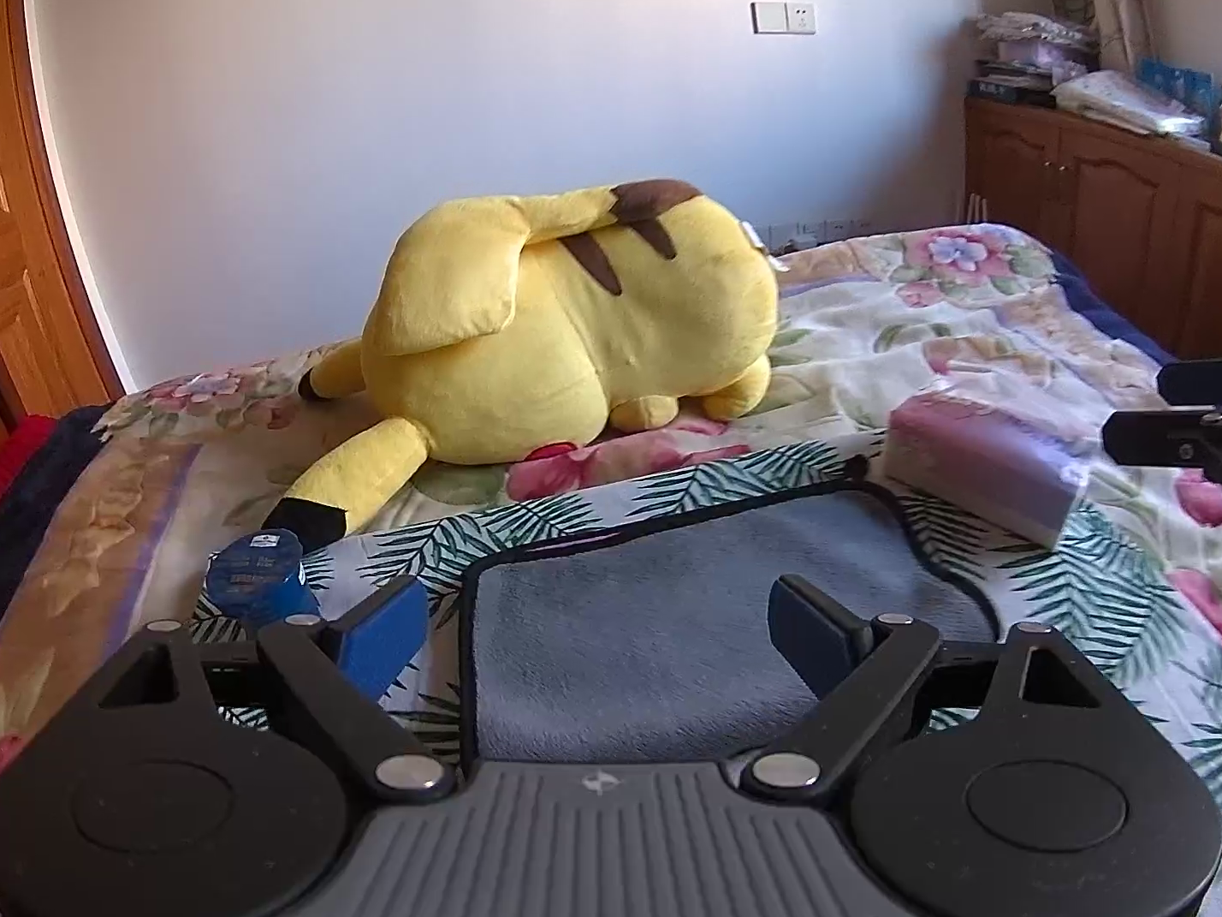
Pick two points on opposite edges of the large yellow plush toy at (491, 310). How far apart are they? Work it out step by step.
Actual span ≈ 22.1 cm
Edge pixels: (457, 201), (535, 450)
Apparent span = √((535 - 457)² + (450 - 201)²) = 261 px
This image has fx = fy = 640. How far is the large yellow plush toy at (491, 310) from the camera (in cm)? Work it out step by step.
Depth = focal length · actual span / apparent span = 640 · 22.1 / 261 = 54.2 cm
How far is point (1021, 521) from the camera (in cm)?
36.6
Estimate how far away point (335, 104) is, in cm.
122.6
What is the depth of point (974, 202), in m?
1.47
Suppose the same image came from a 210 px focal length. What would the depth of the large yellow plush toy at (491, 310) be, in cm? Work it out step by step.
Depth = focal length · actual span / apparent span = 210 · 22.1 / 261 = 17.8 cm
